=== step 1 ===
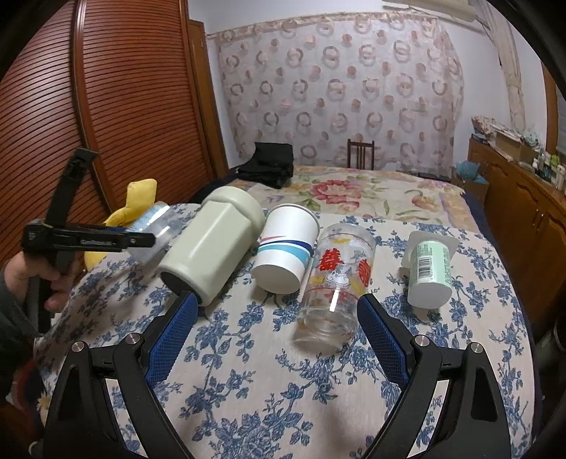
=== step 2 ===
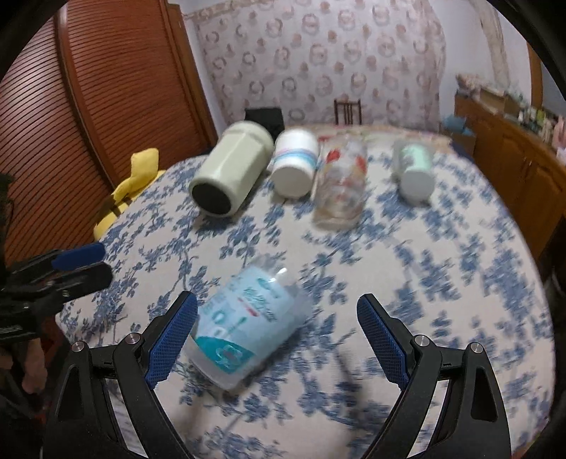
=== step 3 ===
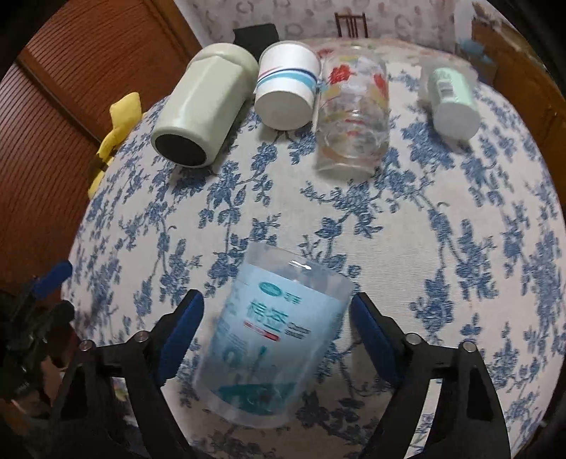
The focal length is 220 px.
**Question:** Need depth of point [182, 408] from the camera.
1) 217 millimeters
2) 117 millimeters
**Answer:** 2) 117 millimeters

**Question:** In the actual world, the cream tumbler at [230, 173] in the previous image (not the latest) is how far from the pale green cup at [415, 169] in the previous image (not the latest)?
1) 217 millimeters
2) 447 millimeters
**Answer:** 1) 217 millimeters

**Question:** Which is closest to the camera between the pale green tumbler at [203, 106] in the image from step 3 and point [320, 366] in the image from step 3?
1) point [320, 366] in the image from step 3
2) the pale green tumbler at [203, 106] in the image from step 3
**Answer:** 1) point [320, 366] in the image from step 3

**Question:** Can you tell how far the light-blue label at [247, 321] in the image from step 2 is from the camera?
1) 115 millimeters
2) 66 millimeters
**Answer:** 1) 115 millimeters

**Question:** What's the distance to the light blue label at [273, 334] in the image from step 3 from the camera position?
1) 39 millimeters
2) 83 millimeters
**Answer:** 2) 83 millimeters

